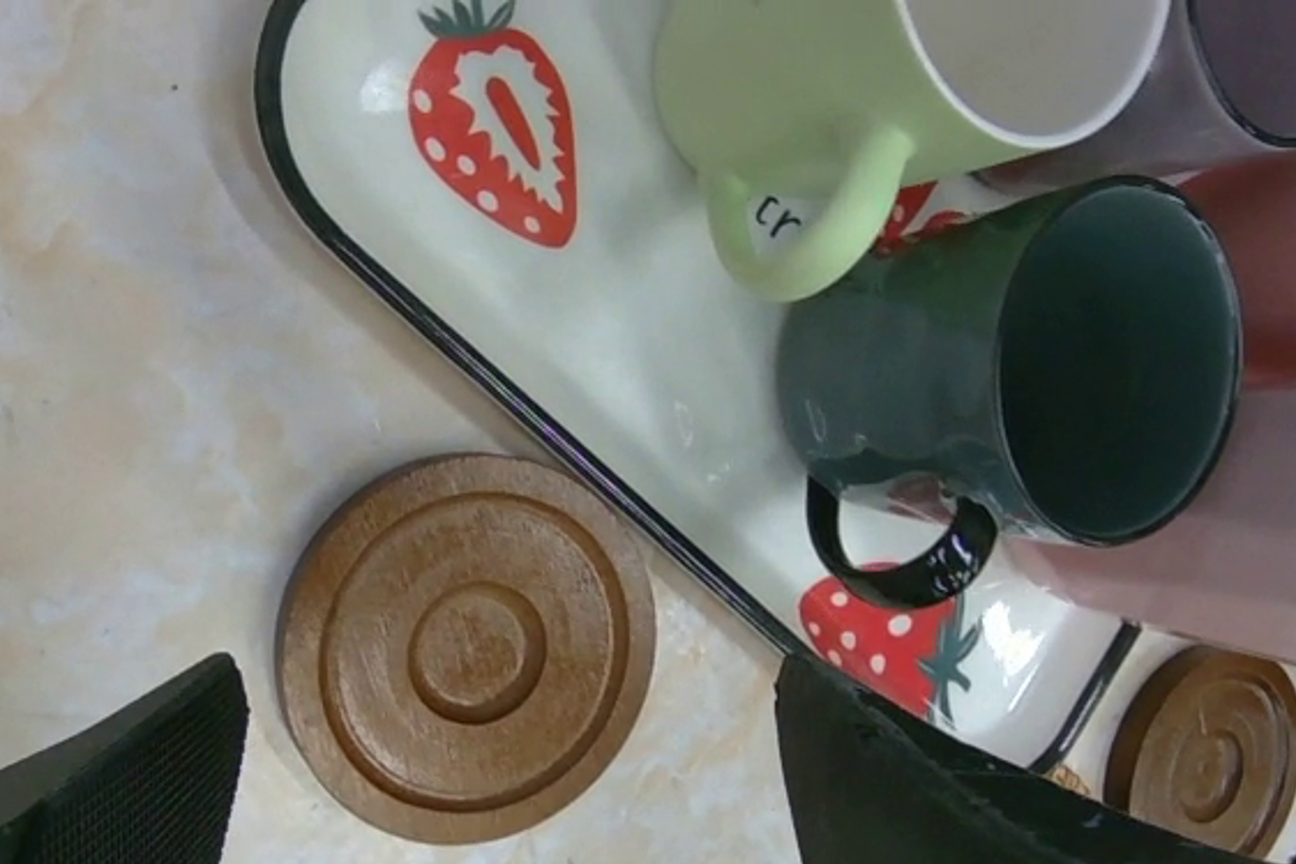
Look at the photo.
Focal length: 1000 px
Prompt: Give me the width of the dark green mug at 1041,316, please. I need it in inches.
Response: about 3.2 in

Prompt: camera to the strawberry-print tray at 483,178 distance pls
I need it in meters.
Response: about 0.268 m

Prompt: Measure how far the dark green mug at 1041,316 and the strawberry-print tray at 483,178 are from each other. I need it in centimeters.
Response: about 16.8 cm

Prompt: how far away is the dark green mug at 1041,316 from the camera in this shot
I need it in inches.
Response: about 11.4 in

